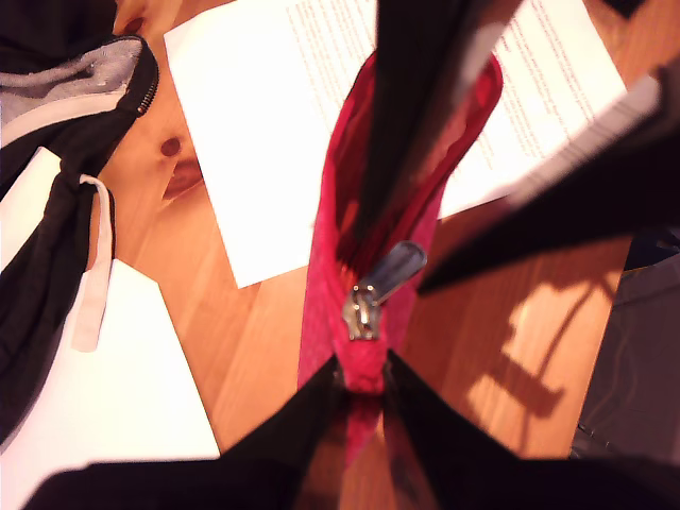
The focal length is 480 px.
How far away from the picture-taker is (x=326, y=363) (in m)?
0.121

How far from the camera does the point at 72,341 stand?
0.343 metres

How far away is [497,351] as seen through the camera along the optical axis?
0.317 meters

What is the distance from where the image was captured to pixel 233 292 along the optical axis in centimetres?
33.9

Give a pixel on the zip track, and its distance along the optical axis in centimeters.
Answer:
[330,213], 14.3 centimeters

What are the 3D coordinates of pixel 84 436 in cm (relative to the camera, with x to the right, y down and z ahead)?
(-18.1, 12.1, 33.3)

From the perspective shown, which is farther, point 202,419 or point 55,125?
point 55,125

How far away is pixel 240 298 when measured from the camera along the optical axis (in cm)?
33.7

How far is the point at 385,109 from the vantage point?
0.098 meters

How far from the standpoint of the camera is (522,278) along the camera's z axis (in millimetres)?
323

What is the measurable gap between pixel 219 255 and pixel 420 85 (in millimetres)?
275

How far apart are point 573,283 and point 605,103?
12.8 centimetres

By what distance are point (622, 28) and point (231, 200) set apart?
30.4cm

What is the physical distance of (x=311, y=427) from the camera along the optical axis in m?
0.090

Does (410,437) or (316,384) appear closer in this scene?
(410,437)

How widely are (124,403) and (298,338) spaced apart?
128 millimetres

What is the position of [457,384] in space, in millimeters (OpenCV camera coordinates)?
(72, 81, 317)

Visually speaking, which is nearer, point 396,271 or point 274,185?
point 396,271
